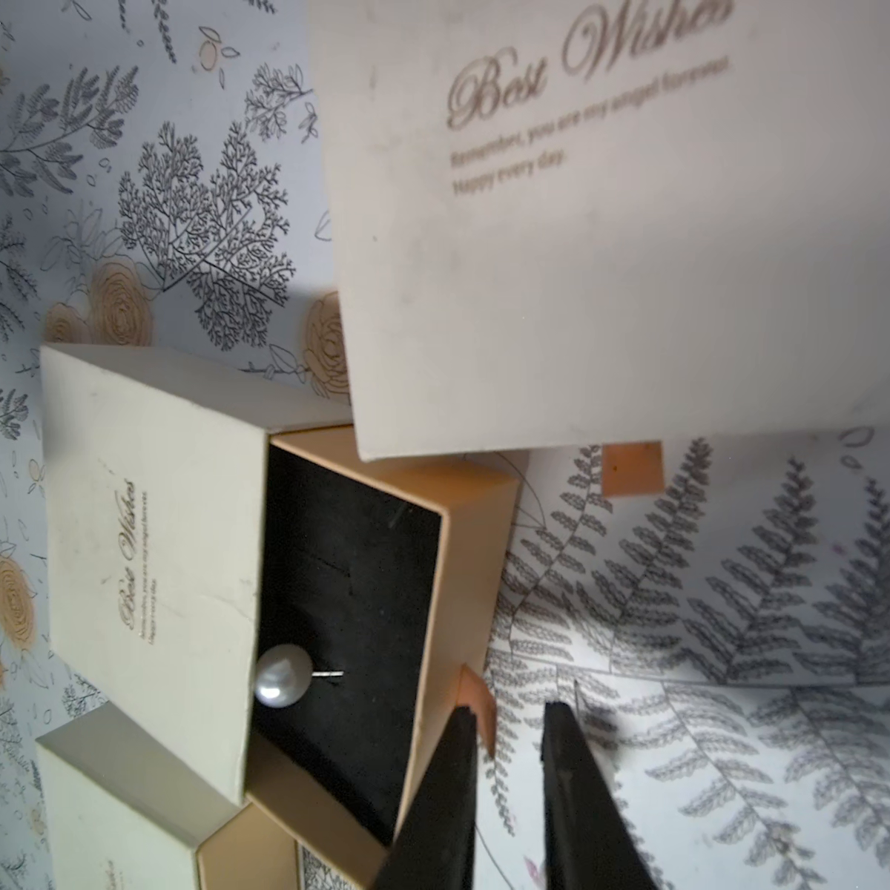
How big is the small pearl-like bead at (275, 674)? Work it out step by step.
Physical size ≈ 1.3 cm
Opposite edges: (256, 672), (310, 679)
Size in the image = √((310 − 256)² + (679 − 672)²) = 54 px
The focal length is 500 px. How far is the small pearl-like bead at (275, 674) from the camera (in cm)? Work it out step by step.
Depth = focal length × physical size / size in the image = 500 × 1.3 / 54 = 12.0 cm
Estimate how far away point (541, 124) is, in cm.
6.9
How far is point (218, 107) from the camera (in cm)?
14.5
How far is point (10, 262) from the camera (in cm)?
21.4
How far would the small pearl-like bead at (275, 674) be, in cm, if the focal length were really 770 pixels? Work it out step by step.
Depth = focal length × physical size / size in the image = 770 × 1.3 / 54 = 18.5 cm
